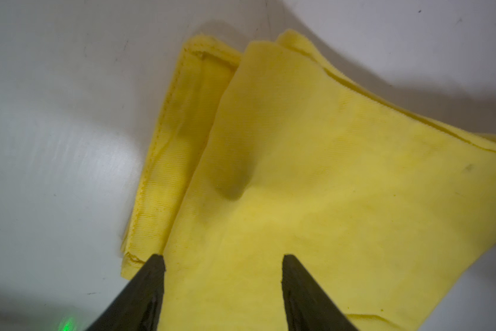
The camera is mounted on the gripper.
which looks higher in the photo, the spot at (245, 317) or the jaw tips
The jaw tips are higher in the photo.
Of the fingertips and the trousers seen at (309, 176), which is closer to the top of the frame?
The trousers seen at (309, 176) is closer to the top edge than the fingertips.
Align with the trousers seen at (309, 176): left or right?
Horizontally, the trousers seen at (309, 176) is offset from the gripper to the right.
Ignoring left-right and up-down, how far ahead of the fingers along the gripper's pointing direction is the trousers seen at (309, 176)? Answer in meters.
The approach depth from the fingertips to the trousers seen at (309, 176) is about 0.056 m.
